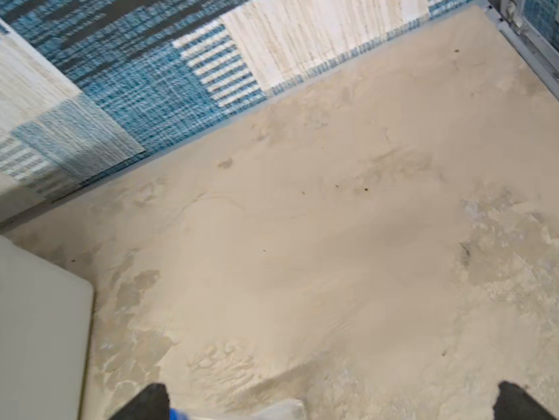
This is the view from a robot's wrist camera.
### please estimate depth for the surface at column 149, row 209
19.0 inches

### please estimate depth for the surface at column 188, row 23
17.2 inches

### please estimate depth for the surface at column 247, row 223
15.5 inches

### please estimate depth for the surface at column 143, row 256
17.4 inches

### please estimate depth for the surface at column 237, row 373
12.6 inches

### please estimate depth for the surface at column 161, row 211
18.4 inches

